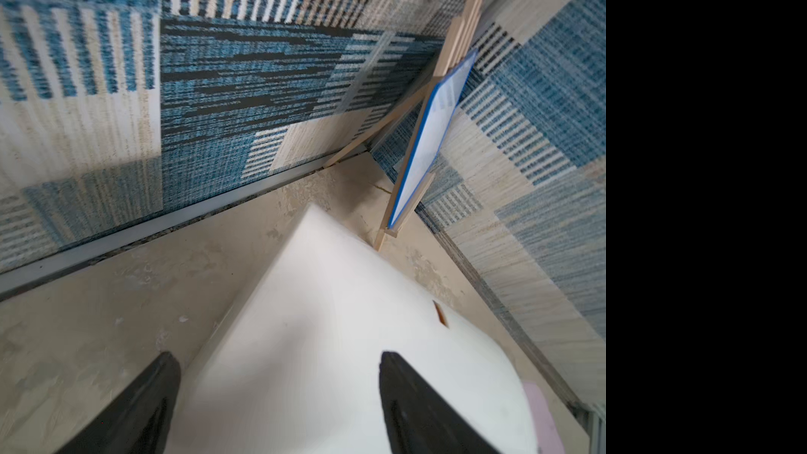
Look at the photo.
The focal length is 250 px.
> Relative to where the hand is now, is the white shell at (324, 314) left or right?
right
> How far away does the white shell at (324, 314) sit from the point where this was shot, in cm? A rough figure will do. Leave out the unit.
12
